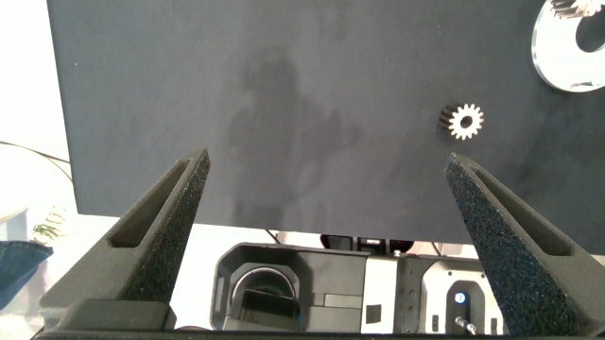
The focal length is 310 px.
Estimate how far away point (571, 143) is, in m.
0.40
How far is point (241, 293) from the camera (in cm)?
33.1
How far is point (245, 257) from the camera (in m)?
0.46
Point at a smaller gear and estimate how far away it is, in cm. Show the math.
Pixel: (460, 118)
Opposite edges: (459, 104), (463, 139)
Size in the image = sqrt((463 - 459)**2 + (139 - 104)**2) = 35 px
Real size ~ 4.1 cm
Depth = focal length * real size / size in the image = 310 * 4.1 / 35 = 36.3 cm
